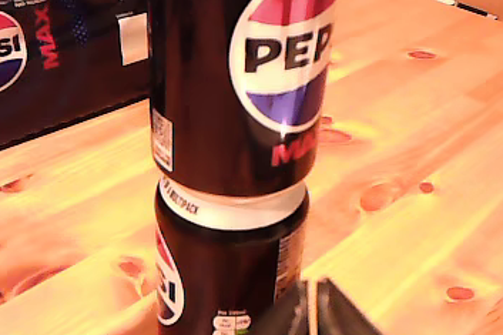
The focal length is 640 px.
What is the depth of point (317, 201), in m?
0.43
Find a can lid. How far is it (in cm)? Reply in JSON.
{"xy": [234, 214], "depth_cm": 24.1}
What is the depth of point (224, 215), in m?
0.24
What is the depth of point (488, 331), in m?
0.35
